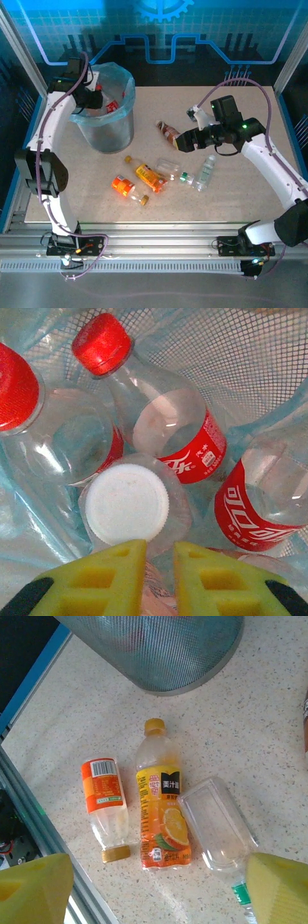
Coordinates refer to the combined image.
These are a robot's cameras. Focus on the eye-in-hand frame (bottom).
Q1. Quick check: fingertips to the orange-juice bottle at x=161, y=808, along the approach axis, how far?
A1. 7 in.

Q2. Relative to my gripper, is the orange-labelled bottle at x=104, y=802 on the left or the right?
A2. Left.

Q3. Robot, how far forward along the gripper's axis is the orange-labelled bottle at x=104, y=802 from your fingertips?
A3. 9 in.

